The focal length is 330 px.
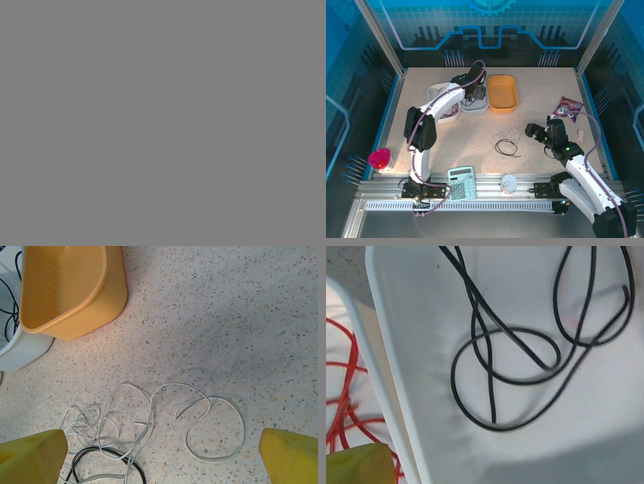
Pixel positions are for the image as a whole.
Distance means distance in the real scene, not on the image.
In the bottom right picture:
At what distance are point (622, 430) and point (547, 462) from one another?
0.056 m

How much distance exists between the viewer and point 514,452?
0.235 metres

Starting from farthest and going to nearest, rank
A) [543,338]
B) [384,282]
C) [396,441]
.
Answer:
[543,338]
[384,282]
[396,441]

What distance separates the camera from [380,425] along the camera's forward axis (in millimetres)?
268

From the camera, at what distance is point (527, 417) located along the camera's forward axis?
23.5cm

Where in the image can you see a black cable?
(534,334)

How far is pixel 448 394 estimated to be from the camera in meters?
0.240

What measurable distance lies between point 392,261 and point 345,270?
0.094 m

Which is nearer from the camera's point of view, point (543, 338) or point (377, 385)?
point (377, 385)

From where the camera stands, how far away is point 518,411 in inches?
9.34

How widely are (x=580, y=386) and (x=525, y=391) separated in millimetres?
39

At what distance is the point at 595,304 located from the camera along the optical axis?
0.225 m

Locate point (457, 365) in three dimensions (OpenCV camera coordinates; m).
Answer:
(-0.019, 0.000, 0.251)

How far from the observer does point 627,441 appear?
212mm

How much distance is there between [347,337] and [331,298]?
1.49 inches

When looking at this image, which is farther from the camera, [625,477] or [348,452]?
[625,477]

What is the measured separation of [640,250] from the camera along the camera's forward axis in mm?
179

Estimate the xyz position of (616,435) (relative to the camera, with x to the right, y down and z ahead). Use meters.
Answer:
(0.087, 0.047, 0.215)
